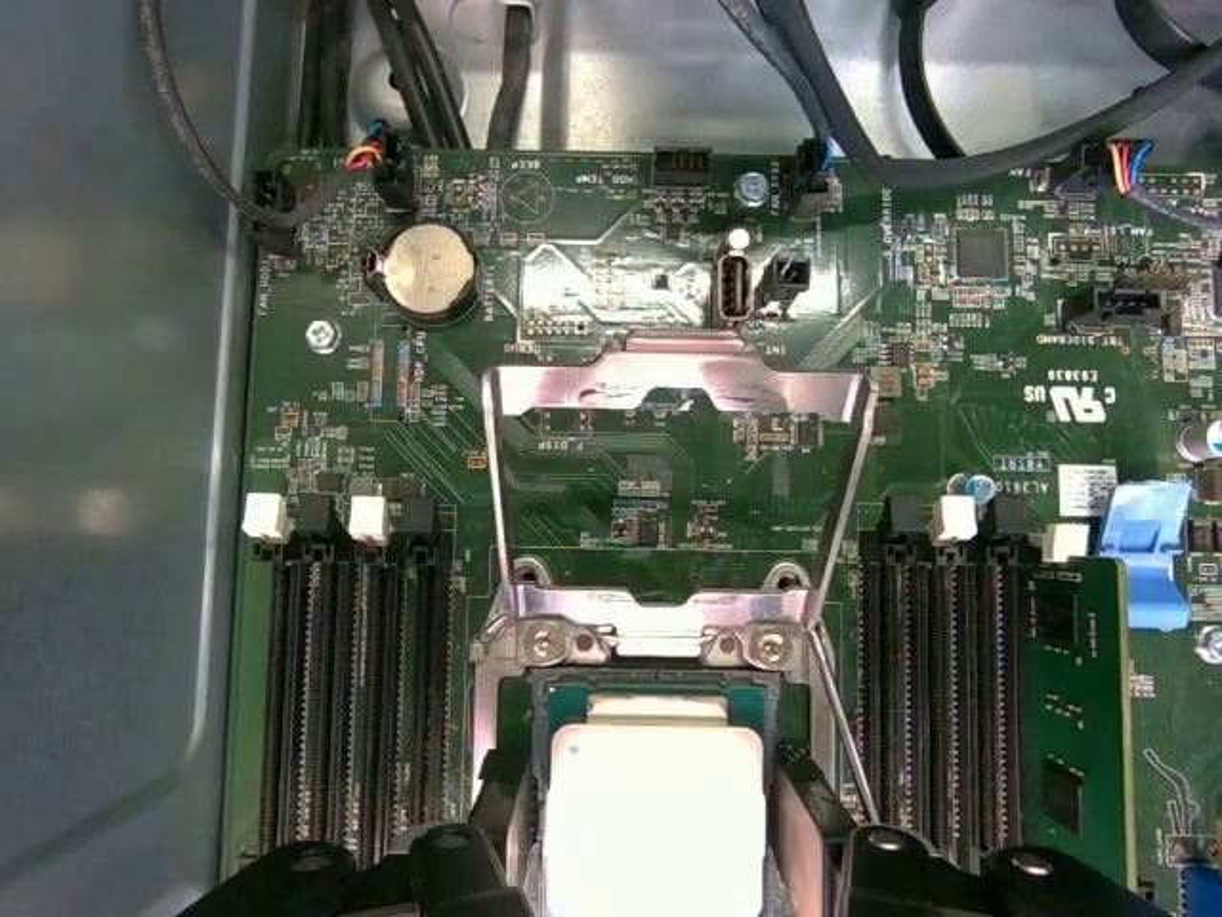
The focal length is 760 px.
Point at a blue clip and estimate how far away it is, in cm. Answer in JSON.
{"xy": [1142, 524], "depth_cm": 15.8}
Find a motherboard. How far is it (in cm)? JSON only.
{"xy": [1033, 325], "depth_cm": 16.8}
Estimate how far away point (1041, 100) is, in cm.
18.7
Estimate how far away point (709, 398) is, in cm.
16.8
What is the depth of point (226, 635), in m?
0.159
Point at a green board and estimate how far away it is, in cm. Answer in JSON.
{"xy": [592, 256], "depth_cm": 16.9}
